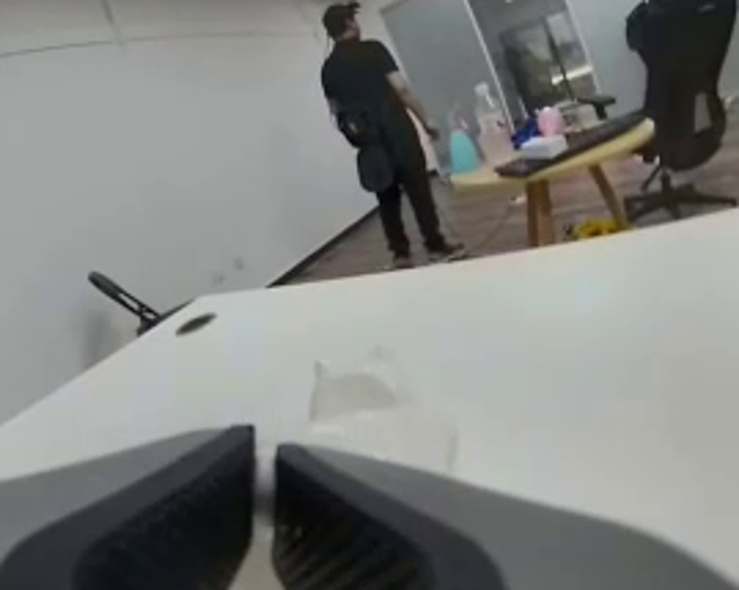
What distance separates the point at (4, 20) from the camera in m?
~1.45 meters

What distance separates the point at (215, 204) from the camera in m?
~2.76 meters

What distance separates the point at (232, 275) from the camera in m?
~2.84 meters

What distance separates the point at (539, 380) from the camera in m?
~0.28 meters

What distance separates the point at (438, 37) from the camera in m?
~4.72 meters

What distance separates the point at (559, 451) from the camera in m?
~0.23 meters

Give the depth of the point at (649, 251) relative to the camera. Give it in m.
~0.37 meters

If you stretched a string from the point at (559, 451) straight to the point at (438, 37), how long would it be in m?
~5.63 meters

